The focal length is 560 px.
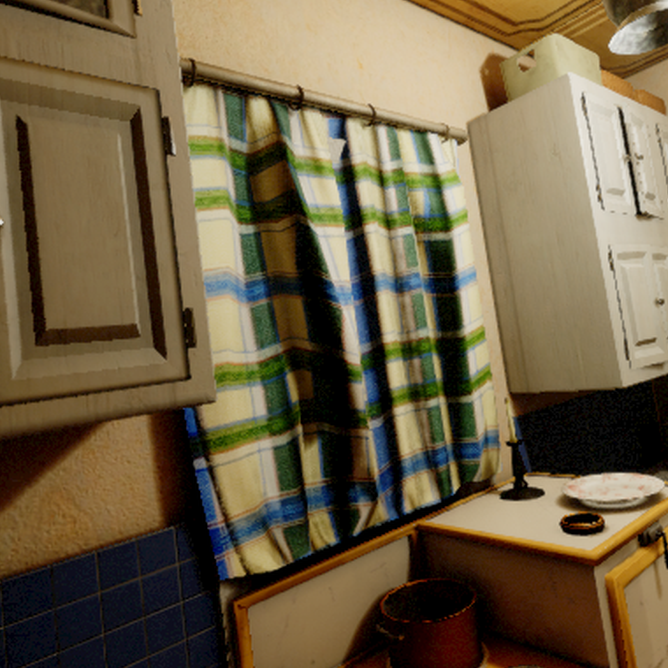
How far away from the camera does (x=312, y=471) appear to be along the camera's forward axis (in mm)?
1577

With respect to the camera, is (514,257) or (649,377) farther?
(514,257)

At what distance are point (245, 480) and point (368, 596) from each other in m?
0.54

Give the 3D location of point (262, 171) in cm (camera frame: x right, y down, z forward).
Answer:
(-19, -45, 156)

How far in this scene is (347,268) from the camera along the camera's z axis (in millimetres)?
1613

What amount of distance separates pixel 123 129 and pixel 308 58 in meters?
1.06

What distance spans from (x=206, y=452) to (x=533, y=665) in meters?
0.95

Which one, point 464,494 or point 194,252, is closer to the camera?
point 194,252

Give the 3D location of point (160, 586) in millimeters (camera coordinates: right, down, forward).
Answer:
(-374, 553, 1325)

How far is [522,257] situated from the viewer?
2085mm

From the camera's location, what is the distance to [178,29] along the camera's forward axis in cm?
153

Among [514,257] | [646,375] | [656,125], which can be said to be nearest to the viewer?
[646,375]

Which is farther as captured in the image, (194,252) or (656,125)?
(656,125)

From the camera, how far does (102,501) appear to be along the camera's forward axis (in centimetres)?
130

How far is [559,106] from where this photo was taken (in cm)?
190

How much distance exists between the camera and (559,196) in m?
1.94

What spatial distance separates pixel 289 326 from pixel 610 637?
43.7 inches

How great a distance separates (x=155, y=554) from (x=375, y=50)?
173 cm

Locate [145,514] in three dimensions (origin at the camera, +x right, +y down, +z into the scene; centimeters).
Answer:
(-42, 40, 135)

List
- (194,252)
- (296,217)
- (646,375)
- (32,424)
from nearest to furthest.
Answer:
(32,424), (194,252), (296,217), (646,375)

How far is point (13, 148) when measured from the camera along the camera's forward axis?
0.82 m

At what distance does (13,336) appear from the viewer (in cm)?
79

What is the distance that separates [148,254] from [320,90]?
114cm
